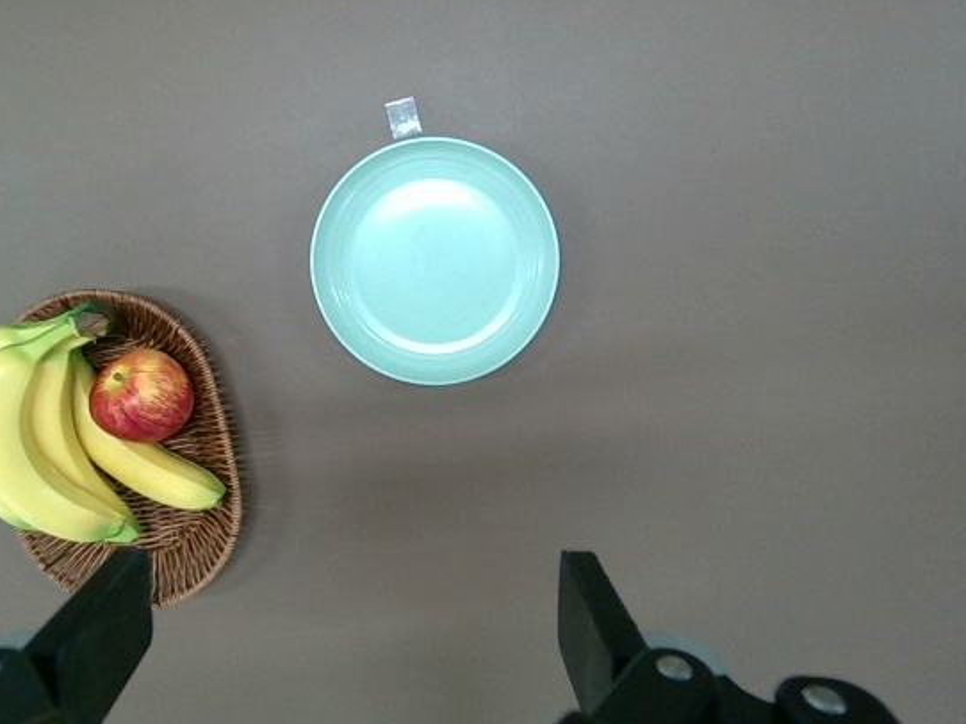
what depth is the pale mint-green plate at <435, 263> at
Report lengths in centimetres.
Relative to the camera, the pale mint-green plate at <435, 263> sits at a depth of 57.0cm.

what depth is the brown wicker basket at <191, 546> at
Report lengths in centimetres.
Relative to the camera, the brown wicker basket at <191, 546> sits at a depth of 60.2cm.

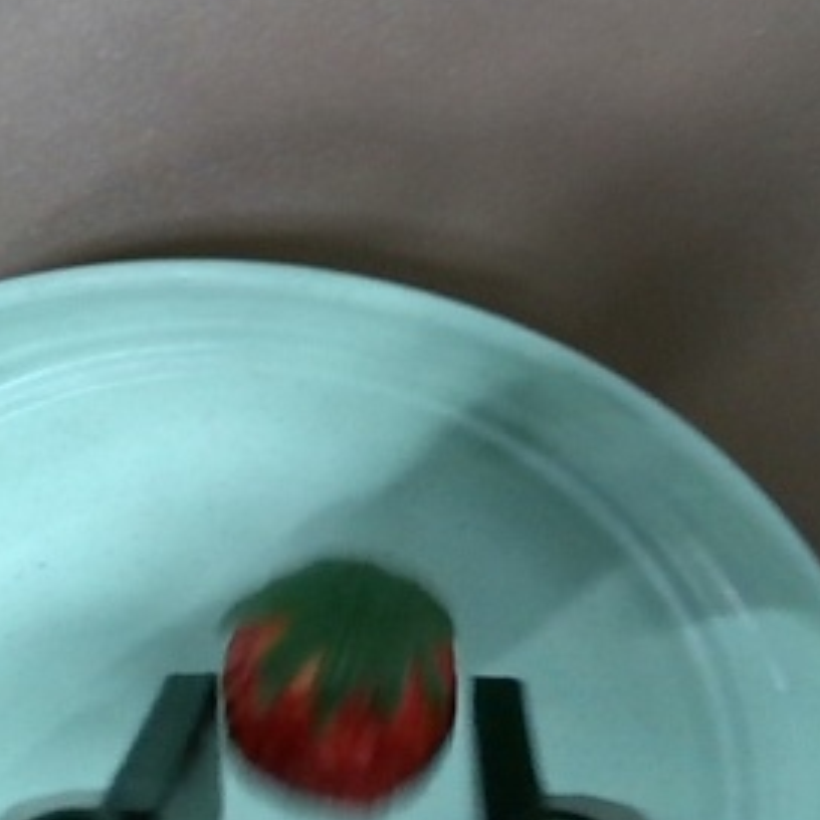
what depth is the strawberry at <342, 685> at
Report lengths in centimetres.
Relative to the camera, the strawberry at <342, 685> sits at a depth of 14.4cm.

